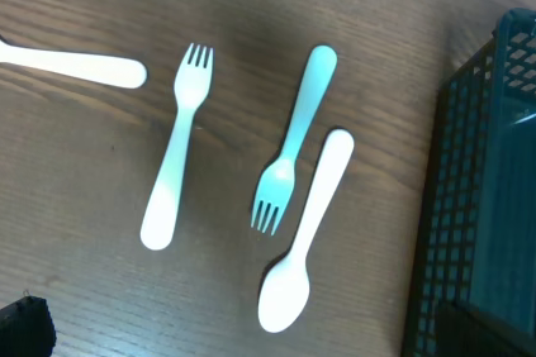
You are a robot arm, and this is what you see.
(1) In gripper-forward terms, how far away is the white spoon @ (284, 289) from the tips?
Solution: 157 mm
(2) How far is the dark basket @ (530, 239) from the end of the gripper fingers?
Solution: 330 mm
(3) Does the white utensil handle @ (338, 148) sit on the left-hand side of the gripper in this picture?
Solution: No
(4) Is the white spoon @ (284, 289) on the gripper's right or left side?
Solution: Right
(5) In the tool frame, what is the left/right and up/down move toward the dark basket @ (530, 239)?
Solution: Right 234 mm, then down 118 mm
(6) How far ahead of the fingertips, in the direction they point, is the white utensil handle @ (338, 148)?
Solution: 225 mm
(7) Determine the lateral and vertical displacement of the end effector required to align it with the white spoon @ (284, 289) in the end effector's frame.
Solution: Right 33 mm, then down 130 mm
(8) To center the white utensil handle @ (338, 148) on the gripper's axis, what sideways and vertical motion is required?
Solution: Right 78 mm, then down 50 mm
